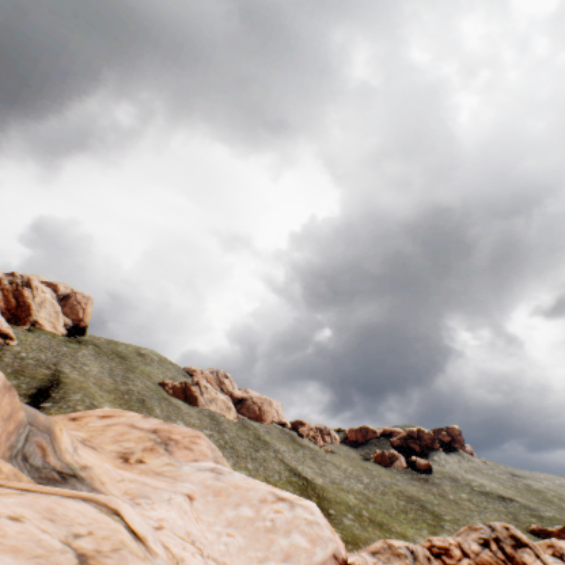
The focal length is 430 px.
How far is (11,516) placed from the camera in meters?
6.95

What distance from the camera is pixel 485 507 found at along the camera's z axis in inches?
2871

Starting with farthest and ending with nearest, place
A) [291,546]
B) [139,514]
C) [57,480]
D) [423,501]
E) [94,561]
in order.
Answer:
[423,501]
[291,546]
[57,480]
[139,514]
[94,561]

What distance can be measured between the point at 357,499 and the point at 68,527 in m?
67.6

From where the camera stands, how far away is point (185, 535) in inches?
613

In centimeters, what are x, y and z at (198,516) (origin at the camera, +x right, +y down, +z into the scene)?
(-319, 937, 1749)

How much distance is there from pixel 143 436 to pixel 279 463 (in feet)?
177

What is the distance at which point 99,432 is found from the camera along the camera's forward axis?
23657mm

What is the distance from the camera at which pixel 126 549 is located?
736cm

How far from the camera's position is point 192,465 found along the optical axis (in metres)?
22.1

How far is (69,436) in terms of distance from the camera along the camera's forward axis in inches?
704

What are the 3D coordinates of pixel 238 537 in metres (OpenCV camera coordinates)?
(-1.61, 10.01, 17.05)

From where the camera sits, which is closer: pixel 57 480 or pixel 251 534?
pixel 57 480

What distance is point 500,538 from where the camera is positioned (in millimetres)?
47218

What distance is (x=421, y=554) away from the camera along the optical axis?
39.2 metres

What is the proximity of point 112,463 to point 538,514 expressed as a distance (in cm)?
8195

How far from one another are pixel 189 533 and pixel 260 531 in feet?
10.1

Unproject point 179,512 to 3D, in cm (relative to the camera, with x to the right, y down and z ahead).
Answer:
(-372, 870, 1660)

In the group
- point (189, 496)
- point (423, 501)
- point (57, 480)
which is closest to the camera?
point (57, 480)

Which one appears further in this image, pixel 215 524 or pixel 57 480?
pixel 215 524

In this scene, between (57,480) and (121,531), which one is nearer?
(121,531)

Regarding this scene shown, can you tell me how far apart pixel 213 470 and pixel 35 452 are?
9594 mm

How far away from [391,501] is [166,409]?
42511mm
